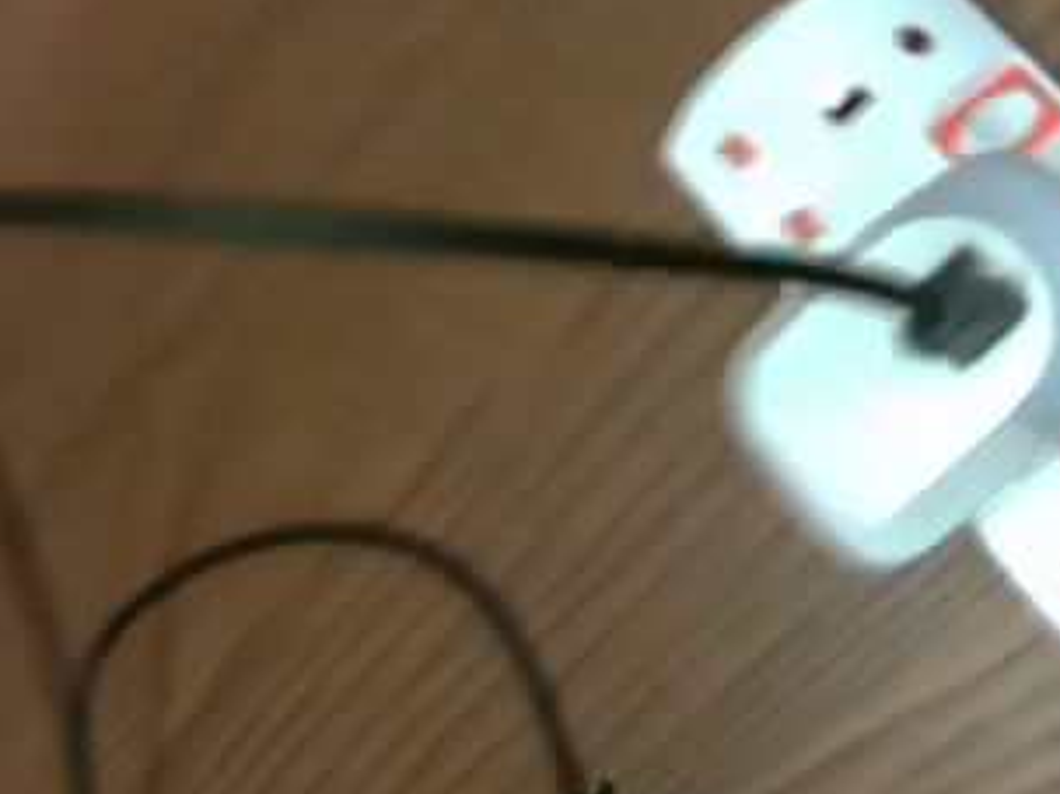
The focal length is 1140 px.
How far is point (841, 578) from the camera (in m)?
0.251
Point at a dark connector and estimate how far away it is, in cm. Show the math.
Pixel: (967, 309)
Edges: (921, 349), (993, 278)
Size in pixels = √((993 − 921)² + (349 − 278)²) = 101 px
Physical size ≈ 1.6 cm
Distance = focal length × physical size / size in pixels = 1140 × 1.6 / 101 = 18.1 cm
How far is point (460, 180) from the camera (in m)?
0.299
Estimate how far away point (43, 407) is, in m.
0.378
